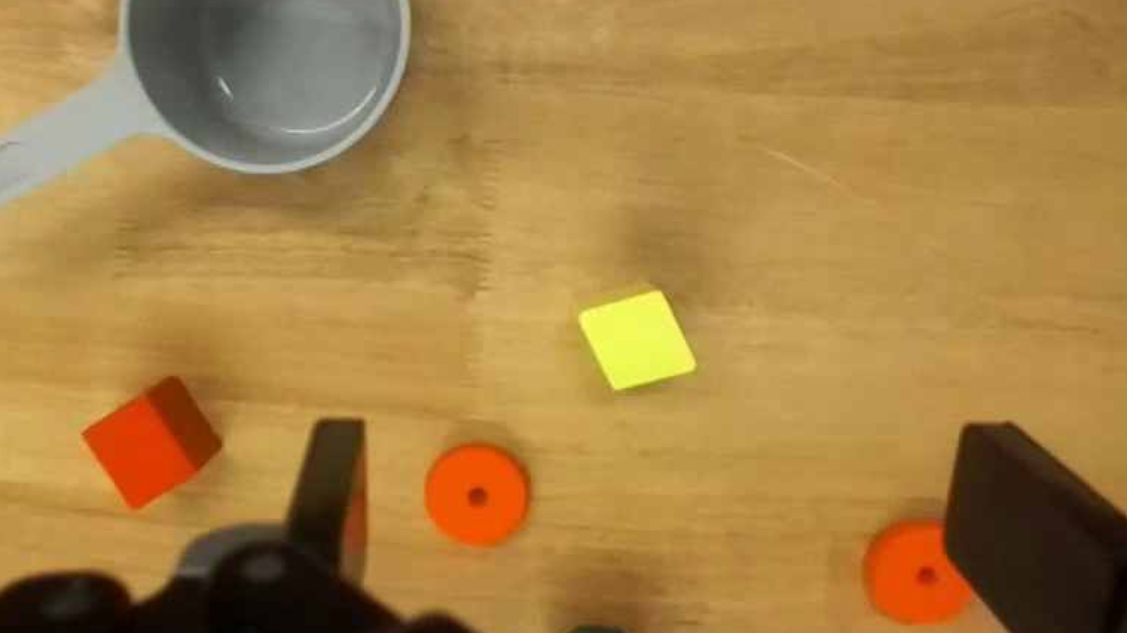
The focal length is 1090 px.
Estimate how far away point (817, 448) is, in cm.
38.8
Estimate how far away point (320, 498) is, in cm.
13.1
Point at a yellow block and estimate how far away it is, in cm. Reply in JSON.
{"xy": [640, 342], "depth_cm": 35.0}
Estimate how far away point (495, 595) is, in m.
0.40
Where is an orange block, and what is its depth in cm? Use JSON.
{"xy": [143, 446], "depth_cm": 36.6}
